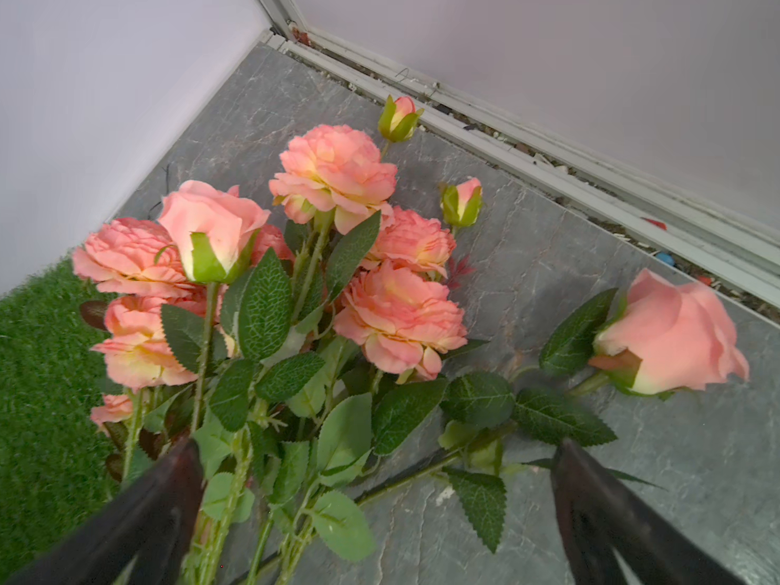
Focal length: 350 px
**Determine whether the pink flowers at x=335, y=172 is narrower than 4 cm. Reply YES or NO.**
NO

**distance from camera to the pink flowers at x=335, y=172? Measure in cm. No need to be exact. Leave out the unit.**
19

